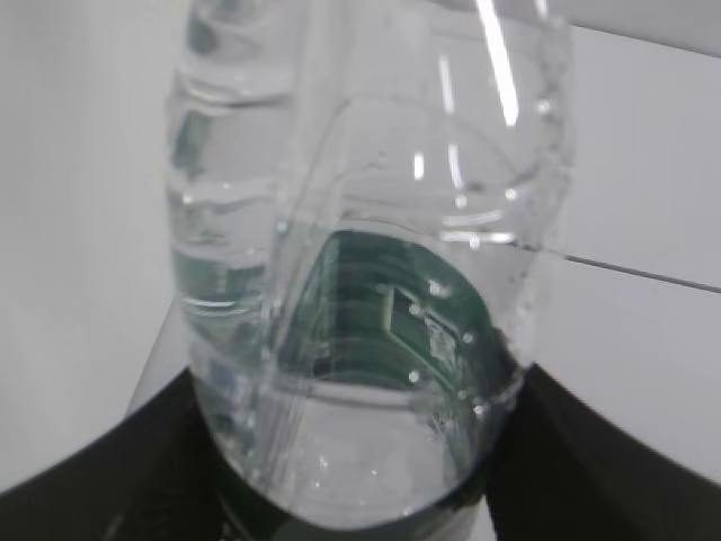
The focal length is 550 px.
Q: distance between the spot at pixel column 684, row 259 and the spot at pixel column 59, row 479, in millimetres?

Roughly 501mm in a straight line.

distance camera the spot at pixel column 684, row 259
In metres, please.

About 0.465m from the camera.

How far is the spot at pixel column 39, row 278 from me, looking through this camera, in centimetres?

It's about 26.4cm away.

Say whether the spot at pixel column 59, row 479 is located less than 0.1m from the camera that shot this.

yes

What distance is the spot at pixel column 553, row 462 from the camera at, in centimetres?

Roughly 7.5cm.

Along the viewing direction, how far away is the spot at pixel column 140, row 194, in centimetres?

35.9cm or so.

